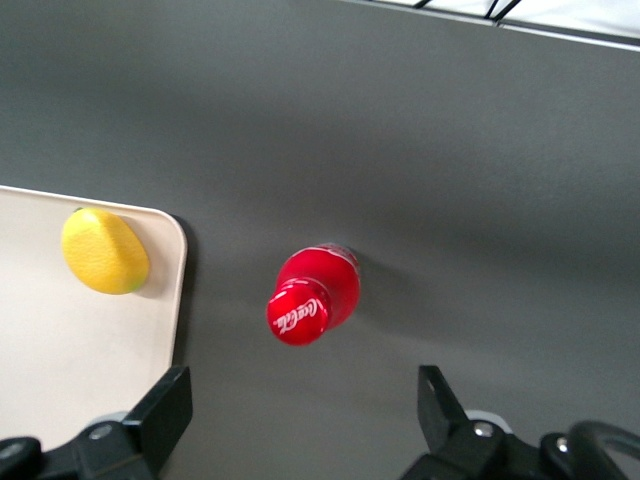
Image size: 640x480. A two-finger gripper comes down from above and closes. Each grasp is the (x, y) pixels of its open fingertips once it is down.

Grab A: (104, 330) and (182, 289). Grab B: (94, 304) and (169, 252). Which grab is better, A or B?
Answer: B

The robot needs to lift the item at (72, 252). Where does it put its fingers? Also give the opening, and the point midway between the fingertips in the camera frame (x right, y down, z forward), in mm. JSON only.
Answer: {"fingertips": [[84, 289], [152, 223]], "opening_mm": 88, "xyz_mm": [-185, 15, 343]}

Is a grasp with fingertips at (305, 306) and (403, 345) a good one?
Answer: No

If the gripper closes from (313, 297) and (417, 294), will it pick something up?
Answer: No

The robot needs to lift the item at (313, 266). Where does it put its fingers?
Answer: [[274, 259], [357, 318]]

